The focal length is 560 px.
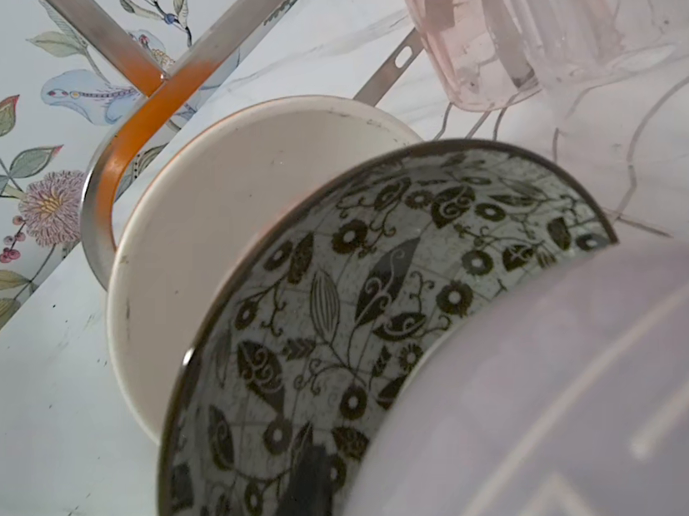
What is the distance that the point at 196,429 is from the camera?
134 millimetres

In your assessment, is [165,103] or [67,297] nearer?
[165,103]

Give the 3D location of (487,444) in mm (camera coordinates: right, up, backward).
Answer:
(20, -23, -80)

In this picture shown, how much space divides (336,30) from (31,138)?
37.7cm

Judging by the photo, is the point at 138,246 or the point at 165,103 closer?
the point at 138,246

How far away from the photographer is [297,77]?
0.552m

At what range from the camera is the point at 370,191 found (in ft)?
0.501

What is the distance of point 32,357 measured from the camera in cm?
55.8

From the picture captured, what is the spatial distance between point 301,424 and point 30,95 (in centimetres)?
62.9

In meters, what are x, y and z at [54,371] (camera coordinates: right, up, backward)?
(-0.241, -0.084, -0.511)

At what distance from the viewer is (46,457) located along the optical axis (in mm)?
437

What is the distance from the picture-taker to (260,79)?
0.615 metres

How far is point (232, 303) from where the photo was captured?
0.145m

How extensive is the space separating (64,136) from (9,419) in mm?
313

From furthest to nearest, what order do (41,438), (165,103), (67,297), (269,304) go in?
1. (67,297)
2. (41,438)
3. (165,103)
4. (269,304)

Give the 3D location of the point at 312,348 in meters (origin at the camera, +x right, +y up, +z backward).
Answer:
(-0.009, -0.023, -0.170)

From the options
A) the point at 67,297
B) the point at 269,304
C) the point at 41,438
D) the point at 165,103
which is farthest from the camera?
the point at 67,297

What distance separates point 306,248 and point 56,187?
639 millimetres

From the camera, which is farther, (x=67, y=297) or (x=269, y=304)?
(x=67, y=297)

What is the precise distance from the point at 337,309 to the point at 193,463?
0.187 feet

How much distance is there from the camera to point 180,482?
0.124m

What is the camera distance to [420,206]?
0.526ft

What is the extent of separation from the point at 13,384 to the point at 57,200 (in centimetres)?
23.3
